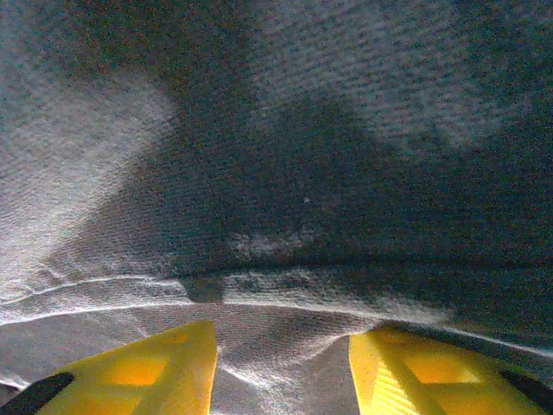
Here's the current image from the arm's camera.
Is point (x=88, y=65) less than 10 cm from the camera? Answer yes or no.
Yes.
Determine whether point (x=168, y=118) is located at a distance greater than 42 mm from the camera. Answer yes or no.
Yes.
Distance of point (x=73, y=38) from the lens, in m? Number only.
0.063
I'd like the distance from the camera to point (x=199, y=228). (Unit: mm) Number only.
79
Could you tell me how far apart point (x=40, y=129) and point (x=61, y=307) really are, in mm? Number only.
68
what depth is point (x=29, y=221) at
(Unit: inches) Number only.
4.1
